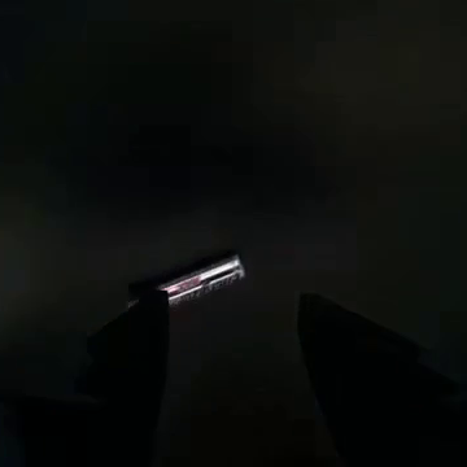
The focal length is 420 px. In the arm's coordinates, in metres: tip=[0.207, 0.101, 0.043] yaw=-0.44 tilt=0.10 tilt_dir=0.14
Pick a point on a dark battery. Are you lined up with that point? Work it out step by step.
Dark battery: at (197, 280)
Going straight down, the gripper lands at: (208, 247)
Offset right in the image ≈ -0.005 m
Offset up in the image ≈ -0.013 m
Image right, in the arm's axes = (cos(yaw), sin(yaw)) = (cos(-0.44), sin(-0.44)) = (0.905, -0.426)
Image up, in the arm's axes = (-sin(yaw), cos(yaw)) = (0.426, 0.905)
Move = offset right × image right + offset up × image up = -0.005 × (0.905, -0.426) + (-0.013) × (0.426, 0.905) = (-0.010, -0.010) m
New position = tip + move = (0.207, 0.101) + (-0.010, -0.010) = (0.197, 0.091) m
Length of the move = √((-0.010)² + (-0.010)²) = 0.014 m
Lined up (within 0.02 m)? 0.014 < 0.02, so yes
